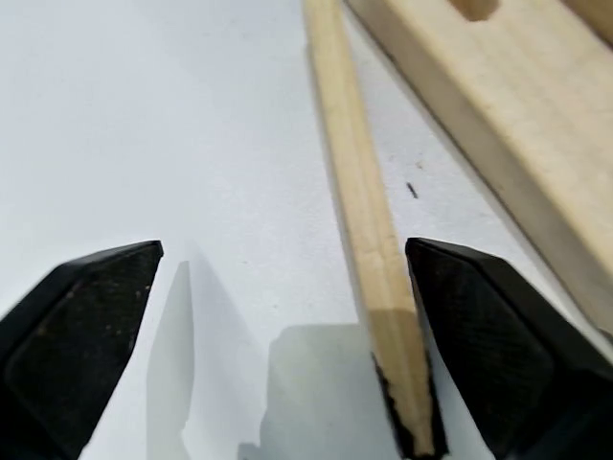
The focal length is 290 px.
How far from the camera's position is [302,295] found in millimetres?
103

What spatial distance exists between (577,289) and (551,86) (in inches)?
2.81

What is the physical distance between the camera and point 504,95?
0.093m

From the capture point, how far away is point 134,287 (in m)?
0.081

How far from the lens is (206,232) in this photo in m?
0.114

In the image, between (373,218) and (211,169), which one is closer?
(373,218)

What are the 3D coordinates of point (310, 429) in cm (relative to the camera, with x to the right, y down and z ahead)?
(0.2, 5.9, 9.2)

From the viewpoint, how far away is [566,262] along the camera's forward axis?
8.9 cm

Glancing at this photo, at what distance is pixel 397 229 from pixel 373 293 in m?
0.032

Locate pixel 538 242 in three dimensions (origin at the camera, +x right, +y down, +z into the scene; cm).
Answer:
(7.8, 0.1, 9.6)

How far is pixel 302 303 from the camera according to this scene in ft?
0.336

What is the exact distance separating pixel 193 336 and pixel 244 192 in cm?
5.8

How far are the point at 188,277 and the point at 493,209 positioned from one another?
115mm

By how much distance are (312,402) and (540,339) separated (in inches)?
2.63

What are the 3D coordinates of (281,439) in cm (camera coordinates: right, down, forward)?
(-0.7, 6.3, 9.2)

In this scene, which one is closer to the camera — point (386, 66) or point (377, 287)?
point (377, 287)

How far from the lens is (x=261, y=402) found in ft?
0.315

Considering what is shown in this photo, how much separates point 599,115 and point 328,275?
0.108 metres

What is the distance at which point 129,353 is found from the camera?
0.079 m

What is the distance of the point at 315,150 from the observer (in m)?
0.115

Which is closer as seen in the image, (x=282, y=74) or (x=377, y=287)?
(x=377, y=287)
